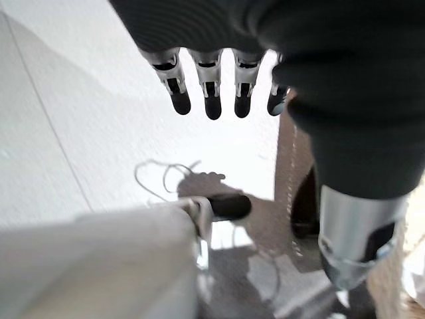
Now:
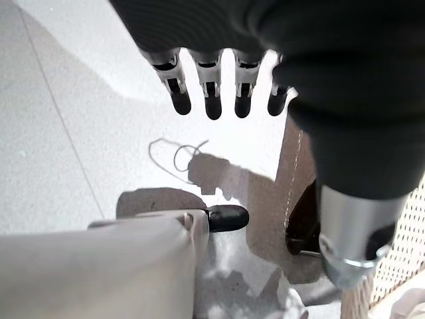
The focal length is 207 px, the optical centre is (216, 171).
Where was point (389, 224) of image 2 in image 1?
on the gripper
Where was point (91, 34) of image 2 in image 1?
[78, 34]
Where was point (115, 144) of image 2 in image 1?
[105, 139]
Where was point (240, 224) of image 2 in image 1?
[243, 212]
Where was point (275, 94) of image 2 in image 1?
on the gripper
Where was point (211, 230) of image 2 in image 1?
[214, 219]
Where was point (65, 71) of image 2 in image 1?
[51, 69]
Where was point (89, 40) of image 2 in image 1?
[75, 39]
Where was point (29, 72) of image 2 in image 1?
[13, 72]
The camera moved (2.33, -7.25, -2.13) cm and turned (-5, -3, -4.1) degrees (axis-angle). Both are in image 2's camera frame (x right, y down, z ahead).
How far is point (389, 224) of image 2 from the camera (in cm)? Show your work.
Same point in image 1: it moves with the camera, so can't triangulate
Depth by eye ≈ 7.2 cm
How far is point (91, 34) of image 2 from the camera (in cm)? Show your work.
Same point in image 1: (78, 34)
Lens distortion: small
Corrected for the turn = (78, 34) rotated by (5, 3, 4.1) degrees = (96, 2)
Parallax in y = 2 - 34 = -32 px
Pixels from centre = 2 - 171 = -169 px
Depth = (focal length · move down - pixels from centre · move ahead) / parallax = (207 · (-7.25) - (-169) · (-2.13)) / (-32) = (-1500.75 - 359.97) / (-32) = -1860.72 / (-32) = 58.1 cm
